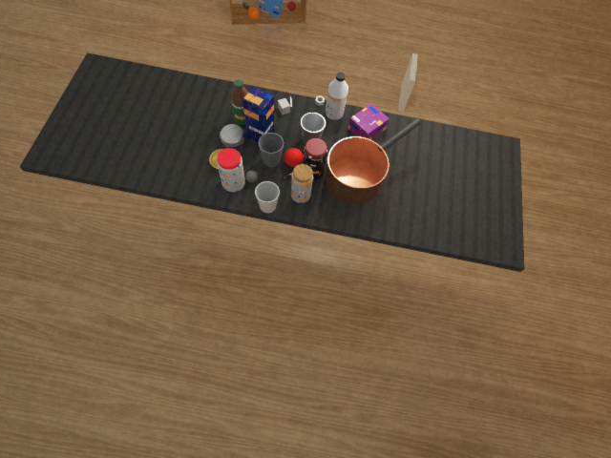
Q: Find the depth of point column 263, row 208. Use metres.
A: About 1.38 metres
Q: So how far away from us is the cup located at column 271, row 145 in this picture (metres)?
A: About 1.47 metres
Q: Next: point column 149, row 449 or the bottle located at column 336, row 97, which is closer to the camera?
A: The bottle located at column 336, row 97
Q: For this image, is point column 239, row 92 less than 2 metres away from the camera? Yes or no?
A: Yes
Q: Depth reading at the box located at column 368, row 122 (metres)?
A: About 1.52 metres
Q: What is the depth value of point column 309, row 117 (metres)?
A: About 1.49 metres
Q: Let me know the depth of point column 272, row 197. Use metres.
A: About 1.41 metres
